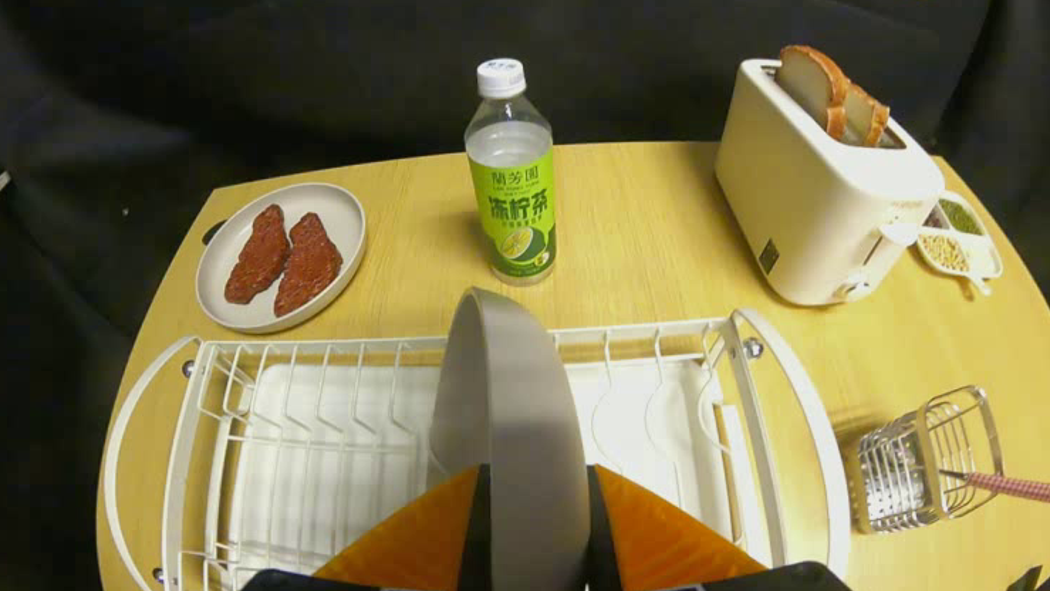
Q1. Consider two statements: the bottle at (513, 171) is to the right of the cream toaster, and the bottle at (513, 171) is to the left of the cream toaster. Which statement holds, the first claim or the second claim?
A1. the second claim

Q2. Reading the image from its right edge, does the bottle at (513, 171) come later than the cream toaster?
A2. yes

